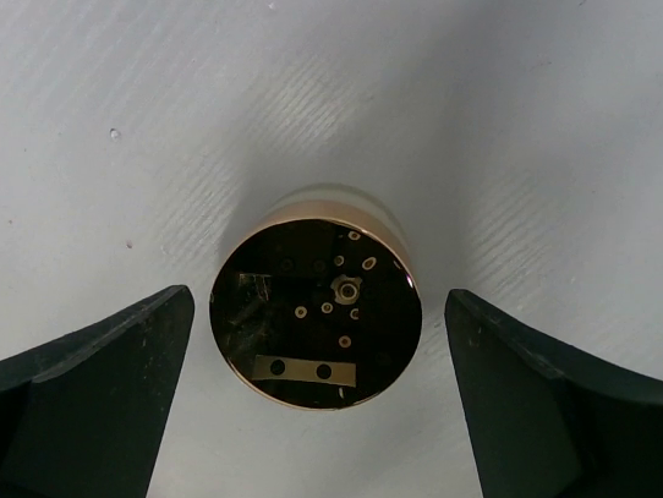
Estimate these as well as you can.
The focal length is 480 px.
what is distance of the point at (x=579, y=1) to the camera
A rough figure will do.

Roughly 133 mm from the viewpoint.

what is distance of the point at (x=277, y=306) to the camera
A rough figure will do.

Roughly 121 mm from the viewpoint.

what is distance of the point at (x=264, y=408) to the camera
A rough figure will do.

Roughly 185 mm from the viewpoint.

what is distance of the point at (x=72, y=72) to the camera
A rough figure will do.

Roughly 150 mm from the viewpoint.

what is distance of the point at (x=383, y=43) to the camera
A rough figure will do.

Roughly 140 mm from the viewpoint.

